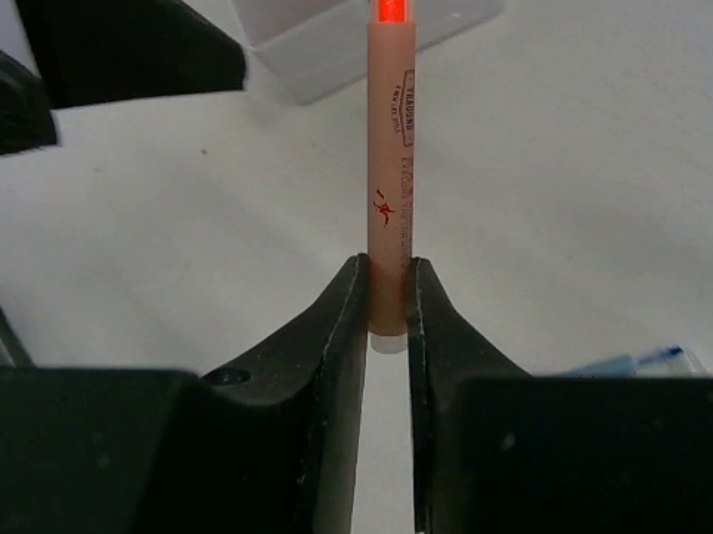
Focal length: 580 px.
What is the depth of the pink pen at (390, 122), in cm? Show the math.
Physical size ≈ 1.0 cm
Endpoints: (368, 122), (414, 122)
Size in pixels = 414 - 368 = 46 px
Depth = focal length × physical size / size in pixels = 580 × 1.0 / 46 = 12.6 cm
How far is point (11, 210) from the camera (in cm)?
54.3
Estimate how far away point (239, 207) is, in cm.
44.5
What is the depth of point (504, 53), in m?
0.428
